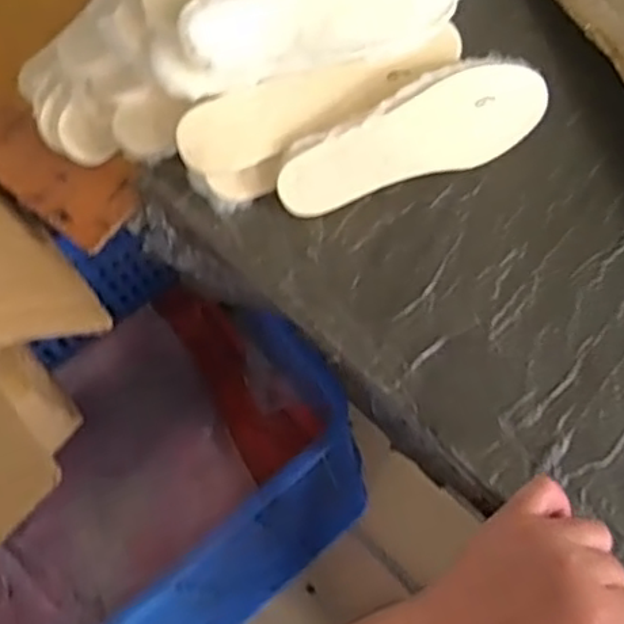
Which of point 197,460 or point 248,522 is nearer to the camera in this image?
point 248,522

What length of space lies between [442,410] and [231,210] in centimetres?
25.7

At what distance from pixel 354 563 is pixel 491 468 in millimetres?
795

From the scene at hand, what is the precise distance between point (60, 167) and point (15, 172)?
4.6 centimetres

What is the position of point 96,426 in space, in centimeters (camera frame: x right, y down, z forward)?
(-29.2, 14.3, 112.7)

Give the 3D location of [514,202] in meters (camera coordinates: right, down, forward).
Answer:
(0.192, -0.105, 0.699)

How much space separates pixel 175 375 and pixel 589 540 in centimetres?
76.7

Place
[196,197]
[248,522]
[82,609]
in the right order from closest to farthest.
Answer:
1. [196,197]
2. [248,522]
3. [82,609]

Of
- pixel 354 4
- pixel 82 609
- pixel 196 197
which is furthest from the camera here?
pixel 82 609

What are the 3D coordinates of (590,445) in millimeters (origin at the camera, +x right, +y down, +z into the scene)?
(222, 100, 623)

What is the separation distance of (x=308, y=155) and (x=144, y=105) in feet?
0.525

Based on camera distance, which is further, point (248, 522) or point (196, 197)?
point (248, 522)

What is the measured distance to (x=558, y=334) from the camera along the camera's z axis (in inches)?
25.67

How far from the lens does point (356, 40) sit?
644 millimetres

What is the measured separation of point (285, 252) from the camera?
2.262ft

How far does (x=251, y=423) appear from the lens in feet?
3.597

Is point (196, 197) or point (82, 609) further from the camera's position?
point (82, 609)

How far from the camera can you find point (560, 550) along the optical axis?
38.9 centimetres

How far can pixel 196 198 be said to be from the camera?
0.707 meters

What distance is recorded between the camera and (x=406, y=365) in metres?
0.647

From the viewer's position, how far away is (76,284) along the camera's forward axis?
74.9 cm

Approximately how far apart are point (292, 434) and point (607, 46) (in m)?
0.642

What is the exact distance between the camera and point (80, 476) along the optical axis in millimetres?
1117
